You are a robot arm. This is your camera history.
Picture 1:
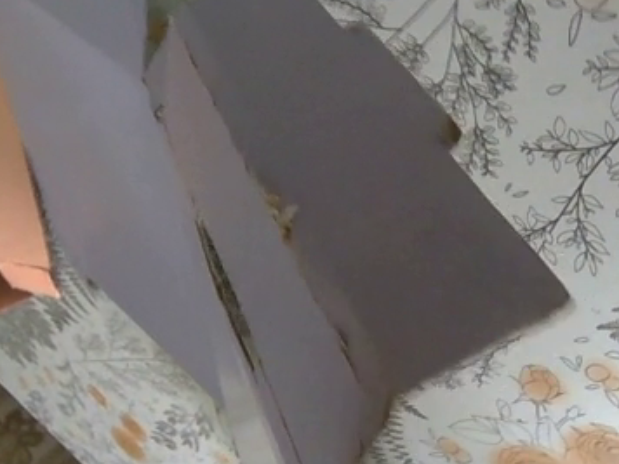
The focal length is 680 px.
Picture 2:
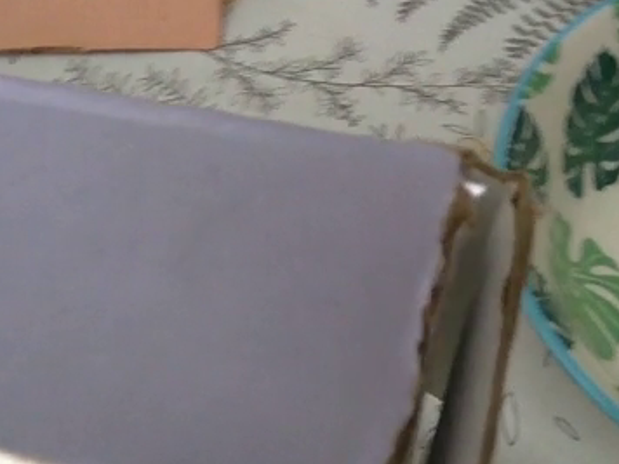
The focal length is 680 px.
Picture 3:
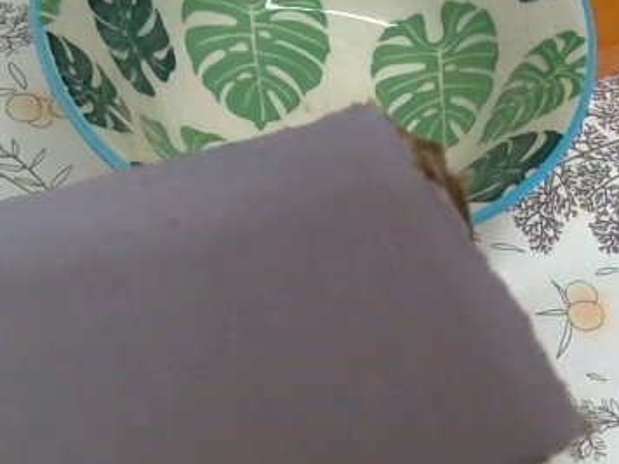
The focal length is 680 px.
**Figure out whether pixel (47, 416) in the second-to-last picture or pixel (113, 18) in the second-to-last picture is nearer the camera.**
pixel (47, 416) in the second-to-last picture

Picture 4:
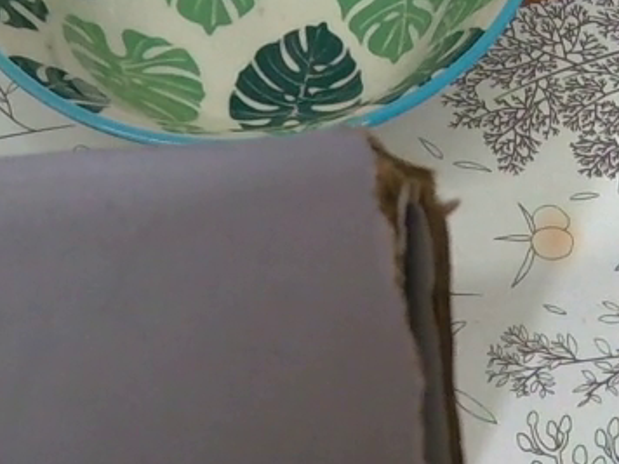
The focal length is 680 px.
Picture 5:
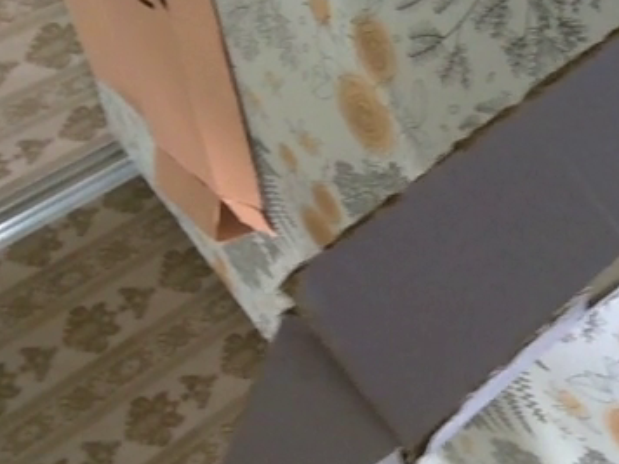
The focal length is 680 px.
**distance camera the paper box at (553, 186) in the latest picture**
10.5 cm

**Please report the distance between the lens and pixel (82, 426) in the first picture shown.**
61.6 cm

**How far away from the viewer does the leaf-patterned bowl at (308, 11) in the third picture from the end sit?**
20.2 cm

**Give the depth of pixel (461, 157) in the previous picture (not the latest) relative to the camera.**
18.1 cm

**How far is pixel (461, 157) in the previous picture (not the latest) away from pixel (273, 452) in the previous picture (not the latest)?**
14.6 cm

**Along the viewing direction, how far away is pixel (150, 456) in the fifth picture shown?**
80.4 cm

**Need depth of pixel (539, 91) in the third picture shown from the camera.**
15.8 cm

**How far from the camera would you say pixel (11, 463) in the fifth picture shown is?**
79.1 cm

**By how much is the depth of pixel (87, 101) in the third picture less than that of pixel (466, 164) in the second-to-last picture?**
4.2 cm

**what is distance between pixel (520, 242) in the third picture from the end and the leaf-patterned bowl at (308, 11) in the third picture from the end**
9.1 cm

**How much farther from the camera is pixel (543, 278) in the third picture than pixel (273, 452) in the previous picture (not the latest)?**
14.4 cm

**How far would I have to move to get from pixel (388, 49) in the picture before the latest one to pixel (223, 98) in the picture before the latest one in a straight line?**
4.4 cm

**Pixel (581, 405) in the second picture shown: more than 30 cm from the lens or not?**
no

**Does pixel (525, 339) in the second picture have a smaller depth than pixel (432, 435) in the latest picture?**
no

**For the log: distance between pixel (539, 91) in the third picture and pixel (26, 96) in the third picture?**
13.7 cm

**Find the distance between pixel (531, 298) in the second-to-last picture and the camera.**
16.8 cm

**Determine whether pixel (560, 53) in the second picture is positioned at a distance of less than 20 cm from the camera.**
yes

